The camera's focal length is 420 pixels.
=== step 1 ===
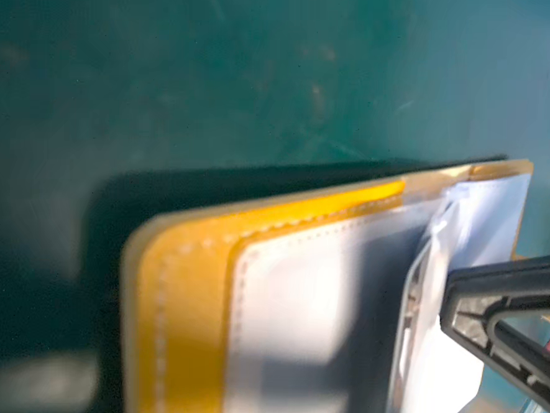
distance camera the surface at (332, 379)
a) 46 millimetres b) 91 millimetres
b
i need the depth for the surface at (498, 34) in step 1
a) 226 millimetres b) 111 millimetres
b
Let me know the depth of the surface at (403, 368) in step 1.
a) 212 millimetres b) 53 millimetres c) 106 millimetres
c
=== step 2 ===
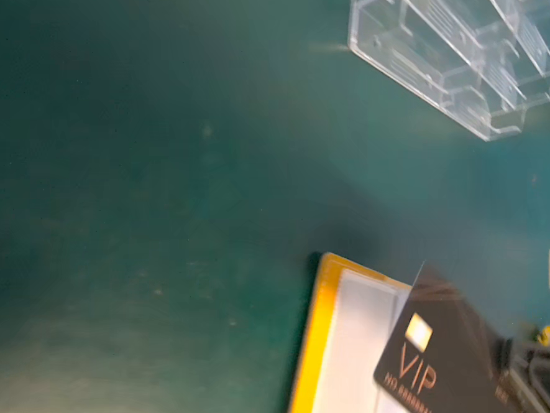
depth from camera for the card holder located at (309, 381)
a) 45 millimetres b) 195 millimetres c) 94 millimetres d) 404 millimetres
b
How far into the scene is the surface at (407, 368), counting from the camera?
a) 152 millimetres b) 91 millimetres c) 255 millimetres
a
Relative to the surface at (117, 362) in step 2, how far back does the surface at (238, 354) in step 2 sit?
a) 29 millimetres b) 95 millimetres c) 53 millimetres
a
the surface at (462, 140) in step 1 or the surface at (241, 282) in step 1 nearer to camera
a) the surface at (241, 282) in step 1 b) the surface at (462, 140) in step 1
a
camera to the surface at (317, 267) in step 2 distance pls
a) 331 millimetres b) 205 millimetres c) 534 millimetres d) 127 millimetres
b
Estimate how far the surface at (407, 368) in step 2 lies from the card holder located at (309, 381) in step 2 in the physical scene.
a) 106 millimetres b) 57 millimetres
b
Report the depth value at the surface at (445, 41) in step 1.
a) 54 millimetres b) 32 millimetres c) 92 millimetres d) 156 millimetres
c
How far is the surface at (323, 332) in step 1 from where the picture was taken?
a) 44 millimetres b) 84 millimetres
b
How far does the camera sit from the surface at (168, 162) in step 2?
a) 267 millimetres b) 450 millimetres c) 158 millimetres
c
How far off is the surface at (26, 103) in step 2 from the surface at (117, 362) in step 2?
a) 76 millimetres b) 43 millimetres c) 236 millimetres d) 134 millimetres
a
